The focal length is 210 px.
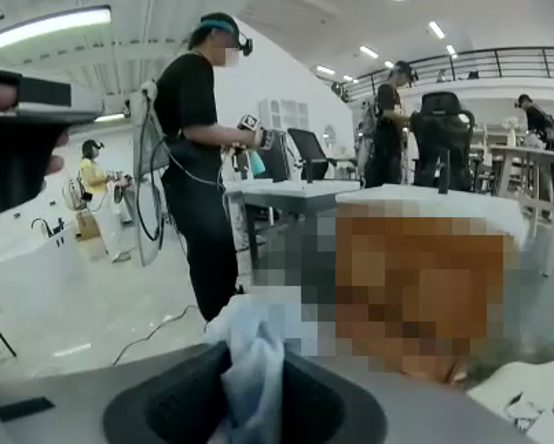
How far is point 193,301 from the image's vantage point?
1.452 meters

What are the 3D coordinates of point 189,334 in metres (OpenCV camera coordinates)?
(-0.532, 0.694, 1.092)

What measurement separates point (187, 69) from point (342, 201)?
805mm

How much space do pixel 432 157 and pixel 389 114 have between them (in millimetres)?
546

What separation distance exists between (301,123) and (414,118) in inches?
117.98

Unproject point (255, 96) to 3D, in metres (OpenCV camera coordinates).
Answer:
(-0.349, -2.267, 3.475)

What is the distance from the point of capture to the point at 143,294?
151.7cm

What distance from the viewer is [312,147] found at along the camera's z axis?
2.139 meters

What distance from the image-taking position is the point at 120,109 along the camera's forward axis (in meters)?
3.639

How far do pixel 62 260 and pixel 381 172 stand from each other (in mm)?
3885

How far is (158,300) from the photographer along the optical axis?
4.735 feet

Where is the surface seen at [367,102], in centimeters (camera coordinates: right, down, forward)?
(94.9, -123.3, 195.7)

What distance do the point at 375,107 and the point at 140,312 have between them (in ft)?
9.017

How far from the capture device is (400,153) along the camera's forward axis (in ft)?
6.443

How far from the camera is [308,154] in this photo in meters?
2.041

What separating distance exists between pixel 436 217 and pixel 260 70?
4.117m

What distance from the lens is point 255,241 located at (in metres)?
1.630

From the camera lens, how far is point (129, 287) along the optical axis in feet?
5.345
